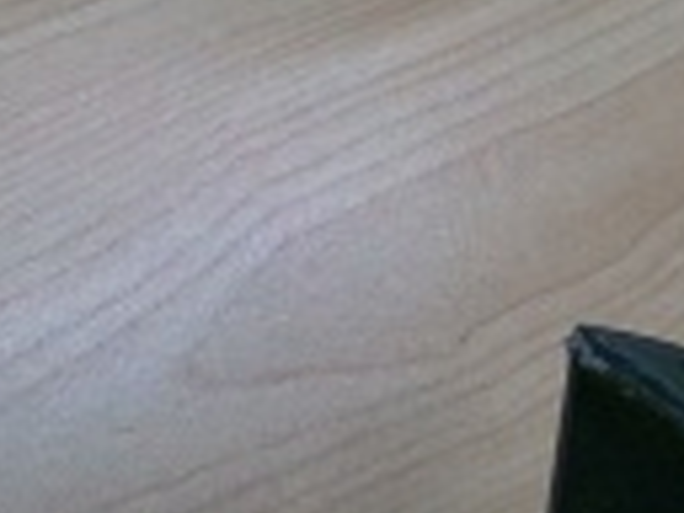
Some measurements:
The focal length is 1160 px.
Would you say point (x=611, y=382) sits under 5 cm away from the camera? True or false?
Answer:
false
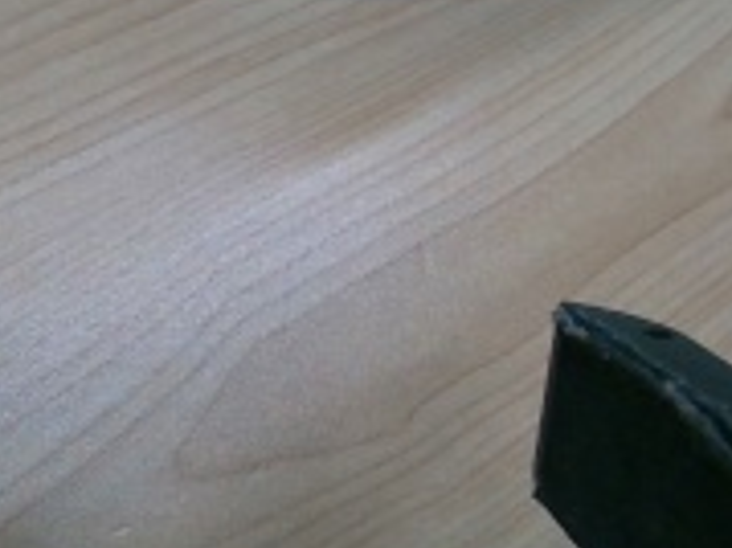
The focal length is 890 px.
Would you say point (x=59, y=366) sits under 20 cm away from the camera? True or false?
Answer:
true
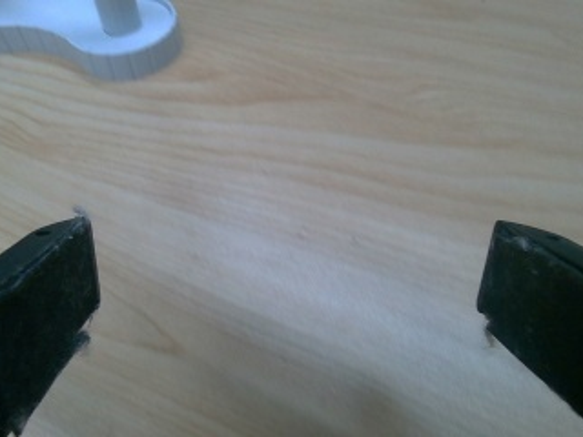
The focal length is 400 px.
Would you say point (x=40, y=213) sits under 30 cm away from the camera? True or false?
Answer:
true
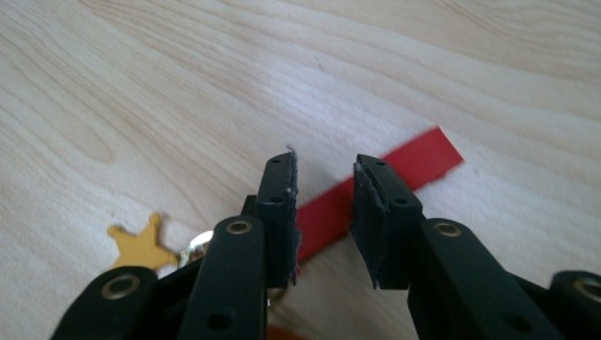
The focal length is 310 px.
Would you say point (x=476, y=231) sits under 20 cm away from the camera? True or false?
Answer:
true
